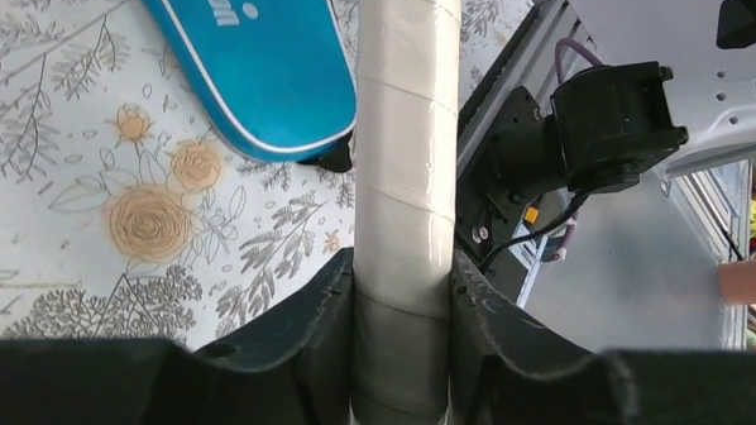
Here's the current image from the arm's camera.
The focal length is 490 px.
Q1. Which way must you shift to be aligned with the fern-print cloth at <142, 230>: left or right?
A1. Left

Q2. Along the approach direction, how far is the fern-print cloth past the fingertips? Roughly is fine.
A2. 68 mm

Q3. Within 20 mm, is the end effector aimed at the tube at <408, 60>?
A3. No

Q4. Say the depth of the tube at <408, 60>. Roughly is fine.
A4. 117 mm

